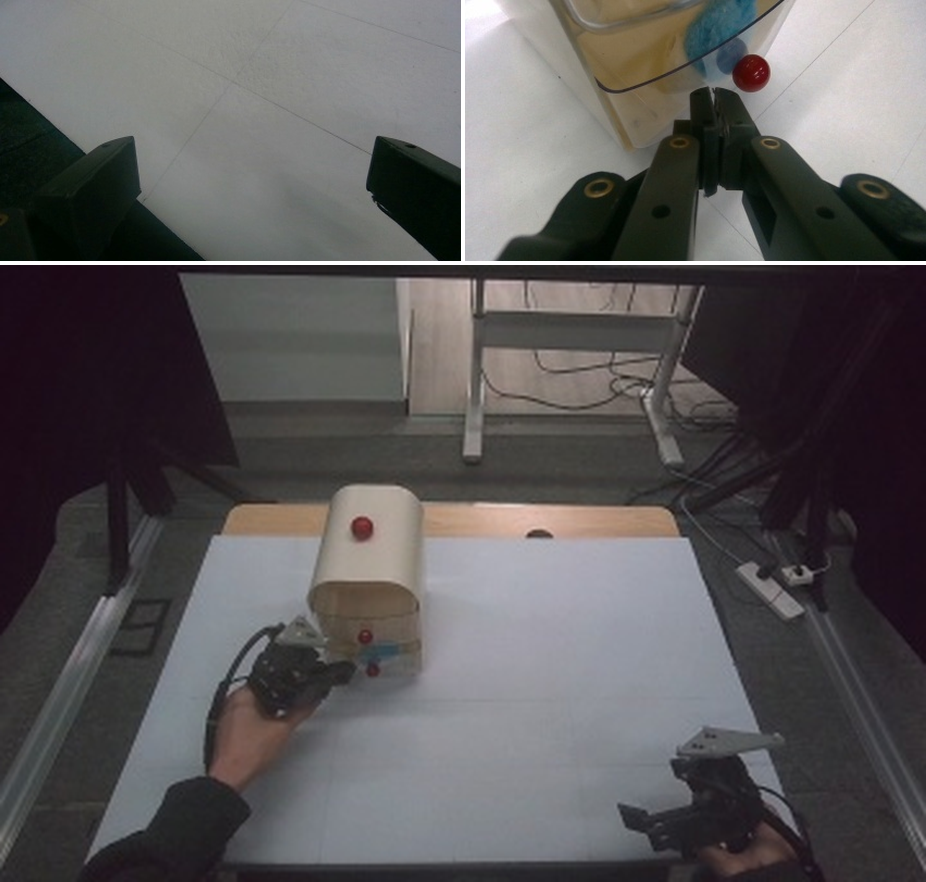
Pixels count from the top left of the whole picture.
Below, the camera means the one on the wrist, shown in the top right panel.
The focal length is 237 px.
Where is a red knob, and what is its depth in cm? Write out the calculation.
Location: (751, 72)
Endpoints: (738, 87), (766, 59)
Span in the image = √((766 − 738)² + (87 − 59)²) = 40 px
Physical span ≈ 1.8 cm
Distance = focal length × physical span / span in the image = 237 × 1.8 / 40 = 10.7 cm
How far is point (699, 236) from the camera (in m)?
0.131
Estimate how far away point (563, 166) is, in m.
0.139
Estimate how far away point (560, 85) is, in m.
0.160
